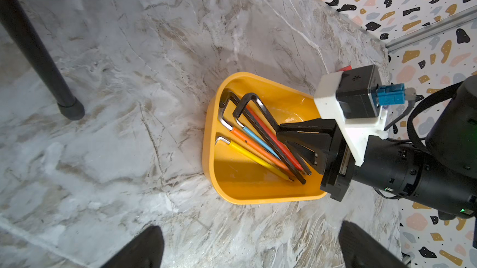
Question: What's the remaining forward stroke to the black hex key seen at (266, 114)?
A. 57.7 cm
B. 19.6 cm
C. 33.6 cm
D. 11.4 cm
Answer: B

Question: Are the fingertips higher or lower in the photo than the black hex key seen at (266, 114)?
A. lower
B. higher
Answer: A

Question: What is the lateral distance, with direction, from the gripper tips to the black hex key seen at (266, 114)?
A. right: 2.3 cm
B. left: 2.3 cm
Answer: A

